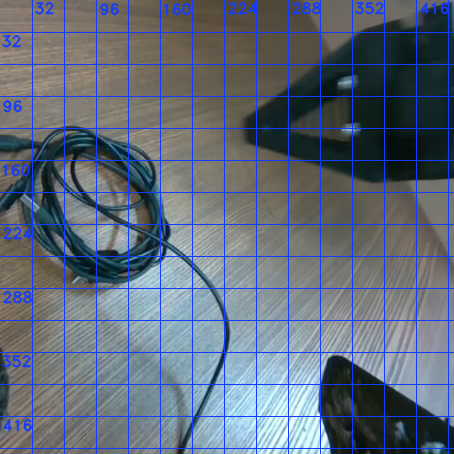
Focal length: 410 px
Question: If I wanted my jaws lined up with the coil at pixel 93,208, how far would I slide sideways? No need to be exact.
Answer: left: 59 millimetres

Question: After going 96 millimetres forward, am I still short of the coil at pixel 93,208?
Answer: yep

